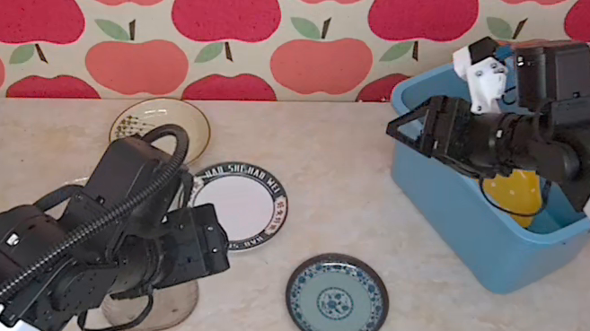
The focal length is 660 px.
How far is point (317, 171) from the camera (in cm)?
115.5
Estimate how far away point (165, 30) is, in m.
1.15
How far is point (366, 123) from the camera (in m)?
1.23
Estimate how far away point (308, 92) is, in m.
1.26
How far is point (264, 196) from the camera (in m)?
1.10
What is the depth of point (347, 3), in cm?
110.6
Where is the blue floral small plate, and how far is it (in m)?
(334, 300), 0.976 m
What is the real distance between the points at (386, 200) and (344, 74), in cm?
26.9
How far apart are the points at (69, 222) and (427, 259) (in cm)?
68.1
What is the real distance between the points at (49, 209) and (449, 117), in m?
0.41
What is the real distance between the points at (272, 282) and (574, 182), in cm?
52.2
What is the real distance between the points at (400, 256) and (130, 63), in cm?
58.5
